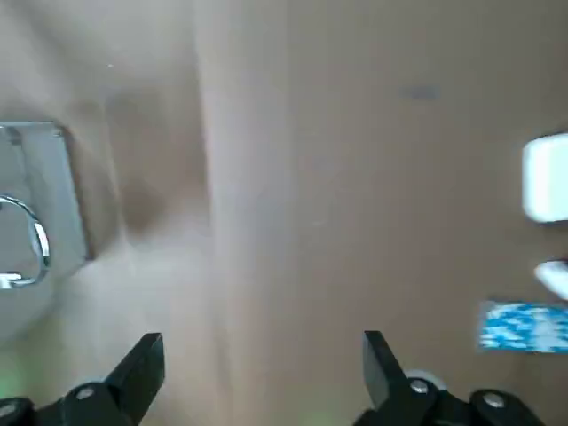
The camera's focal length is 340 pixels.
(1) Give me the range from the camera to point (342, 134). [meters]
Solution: 0.473m.
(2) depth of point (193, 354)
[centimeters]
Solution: 64.3cm.
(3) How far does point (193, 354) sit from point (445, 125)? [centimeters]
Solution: 57.4cm.
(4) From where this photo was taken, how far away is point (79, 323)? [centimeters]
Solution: 66.6cm.
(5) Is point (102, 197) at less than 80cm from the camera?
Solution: Yes.
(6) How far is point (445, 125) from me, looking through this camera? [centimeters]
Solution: 44.8cm.
